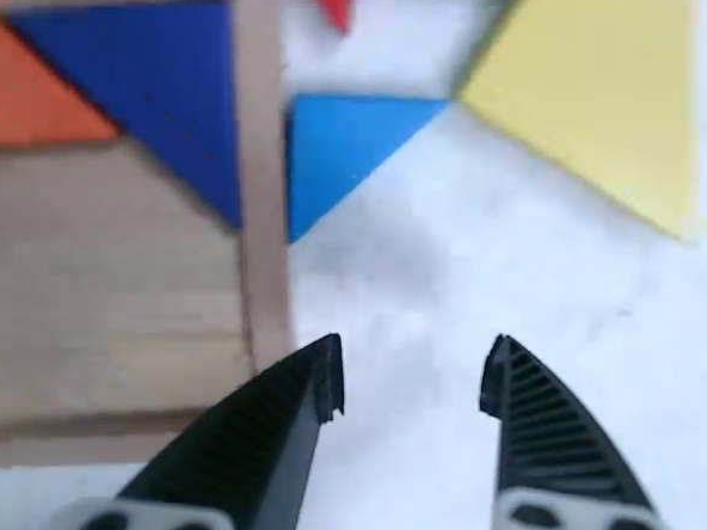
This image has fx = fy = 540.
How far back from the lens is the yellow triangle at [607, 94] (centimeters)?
11.8cm
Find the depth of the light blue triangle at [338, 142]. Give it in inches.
4.9in
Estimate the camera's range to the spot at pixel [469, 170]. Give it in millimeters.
129mm
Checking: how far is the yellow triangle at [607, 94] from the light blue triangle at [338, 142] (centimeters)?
6.0cm
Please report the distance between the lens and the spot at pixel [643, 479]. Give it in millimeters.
159mm
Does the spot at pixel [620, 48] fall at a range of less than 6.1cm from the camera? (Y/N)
N
